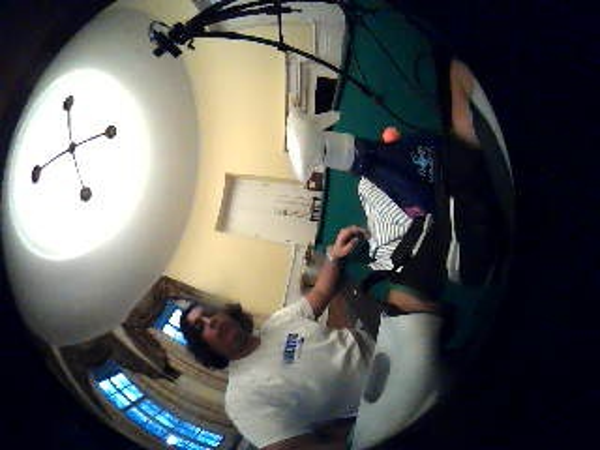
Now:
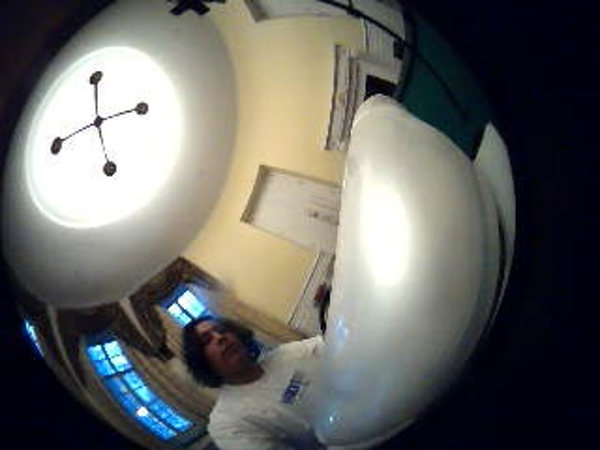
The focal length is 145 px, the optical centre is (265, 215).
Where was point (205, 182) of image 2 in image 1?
[175, 198]
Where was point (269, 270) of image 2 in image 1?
[251, 272]
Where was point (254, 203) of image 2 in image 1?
[225, 211]
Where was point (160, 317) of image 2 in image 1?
[156, 338]
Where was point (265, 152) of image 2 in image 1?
[229, 161]
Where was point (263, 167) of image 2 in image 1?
[229, 176]
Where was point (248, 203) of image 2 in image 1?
[219, 212]
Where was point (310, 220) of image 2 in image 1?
[280, 218]
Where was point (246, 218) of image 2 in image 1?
[219, 227]
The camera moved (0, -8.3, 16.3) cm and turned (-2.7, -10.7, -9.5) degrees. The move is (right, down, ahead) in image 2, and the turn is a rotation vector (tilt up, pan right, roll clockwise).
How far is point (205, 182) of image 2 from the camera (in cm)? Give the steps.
Match in image 1: (175, 198)
Lens distortion: too large to triangulate
Depth ~ 339.7 cm
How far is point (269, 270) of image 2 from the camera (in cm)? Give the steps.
Match in image 1: (251, 272)
Lens distortion: small
Without the rotation = (251, 272) rotated by (2.7, 10.7, 9.5) degrees = (270, 263)
Shift in y = 263 - 270 = -7 px, too small to triangulate
Depth ~ 274.2 cm
